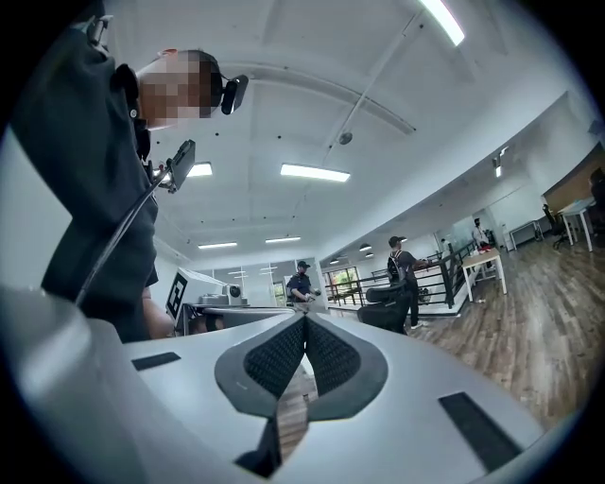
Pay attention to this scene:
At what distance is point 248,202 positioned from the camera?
335.7cm

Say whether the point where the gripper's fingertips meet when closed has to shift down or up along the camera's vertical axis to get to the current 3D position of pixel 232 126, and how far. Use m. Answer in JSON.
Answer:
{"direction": "up", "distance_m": 1.805}

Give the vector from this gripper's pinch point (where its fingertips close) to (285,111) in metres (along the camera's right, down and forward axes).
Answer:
(-0.290, -1.988, 1.557)

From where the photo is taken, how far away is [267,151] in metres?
2.258

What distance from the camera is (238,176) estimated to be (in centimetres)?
258.7

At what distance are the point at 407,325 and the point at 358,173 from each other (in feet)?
11.066

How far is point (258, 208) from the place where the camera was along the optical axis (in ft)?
11.972

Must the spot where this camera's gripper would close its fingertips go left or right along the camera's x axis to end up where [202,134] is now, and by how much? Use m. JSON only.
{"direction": "left", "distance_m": 1.584}

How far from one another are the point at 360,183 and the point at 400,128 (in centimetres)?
165.6

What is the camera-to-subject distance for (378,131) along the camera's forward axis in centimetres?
210.7

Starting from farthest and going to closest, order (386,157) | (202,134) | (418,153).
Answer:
1. (386,157)
2. (418,153)
3. (202,134)

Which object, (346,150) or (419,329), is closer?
(419,329)

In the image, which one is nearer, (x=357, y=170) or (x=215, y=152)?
(x=215, y=152)

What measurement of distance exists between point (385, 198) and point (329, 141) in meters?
1.734

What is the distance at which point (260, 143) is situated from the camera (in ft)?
6.820

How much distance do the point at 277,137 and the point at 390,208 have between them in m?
2.636

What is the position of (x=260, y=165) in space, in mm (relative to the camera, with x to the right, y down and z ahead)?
(-863, -1470, 2505)

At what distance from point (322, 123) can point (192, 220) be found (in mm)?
3960

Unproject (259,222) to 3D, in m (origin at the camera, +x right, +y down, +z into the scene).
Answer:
(-1.410, -0.596, 4.276)

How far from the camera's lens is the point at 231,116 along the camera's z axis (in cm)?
153.7

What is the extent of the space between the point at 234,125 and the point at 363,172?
2.844m

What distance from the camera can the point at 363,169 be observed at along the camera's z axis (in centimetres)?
300.6

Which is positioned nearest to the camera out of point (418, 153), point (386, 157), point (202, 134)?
point (202, 134)

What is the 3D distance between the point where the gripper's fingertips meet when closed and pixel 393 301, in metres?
1.184

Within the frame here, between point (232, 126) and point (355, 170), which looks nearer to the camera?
point (232, 126)

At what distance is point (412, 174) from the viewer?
2.196m

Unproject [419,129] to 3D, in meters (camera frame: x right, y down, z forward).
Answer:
(2.106, -2.086, 1.792)
